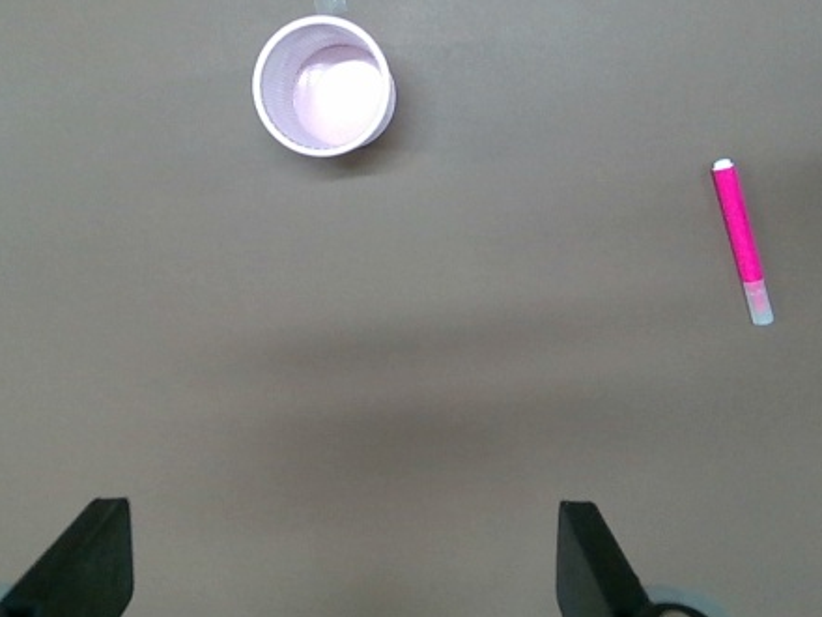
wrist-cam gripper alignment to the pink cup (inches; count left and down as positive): (2, -6)
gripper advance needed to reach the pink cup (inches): 16
